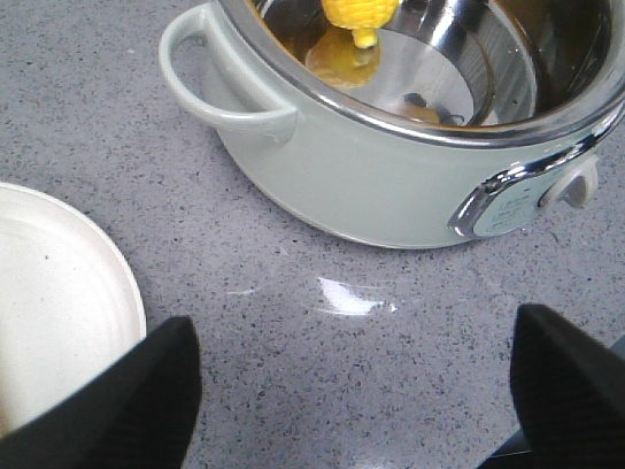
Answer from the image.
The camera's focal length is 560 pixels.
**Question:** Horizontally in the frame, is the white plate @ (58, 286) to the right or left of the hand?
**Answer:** left

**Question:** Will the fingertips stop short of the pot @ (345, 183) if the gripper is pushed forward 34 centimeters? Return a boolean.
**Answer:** false

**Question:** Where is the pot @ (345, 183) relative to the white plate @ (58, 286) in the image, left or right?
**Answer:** right

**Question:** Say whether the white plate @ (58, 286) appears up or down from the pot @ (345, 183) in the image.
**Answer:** down

